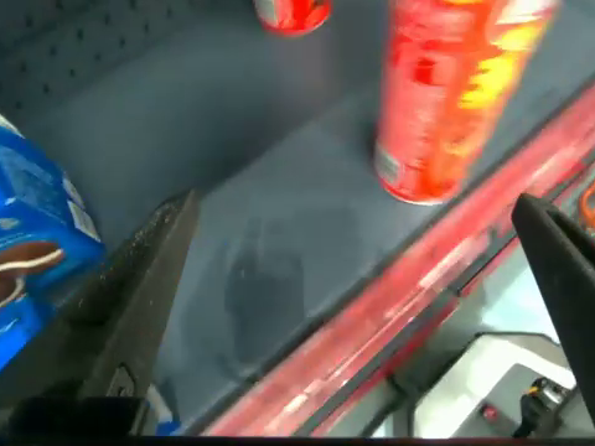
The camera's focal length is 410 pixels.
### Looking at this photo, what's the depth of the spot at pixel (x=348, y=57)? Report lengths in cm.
33.5

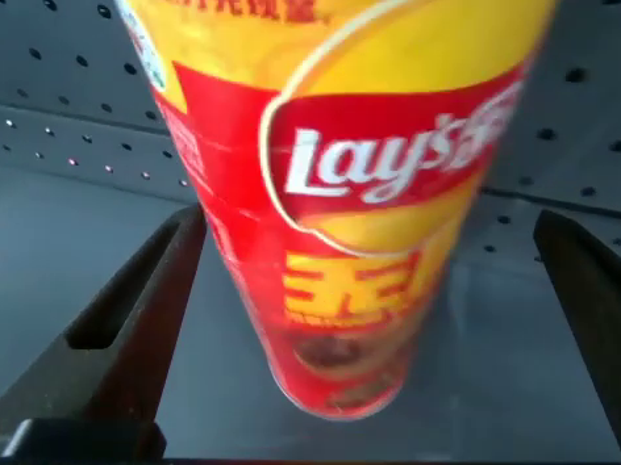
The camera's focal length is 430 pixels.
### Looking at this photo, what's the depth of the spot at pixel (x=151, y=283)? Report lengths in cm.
9.2

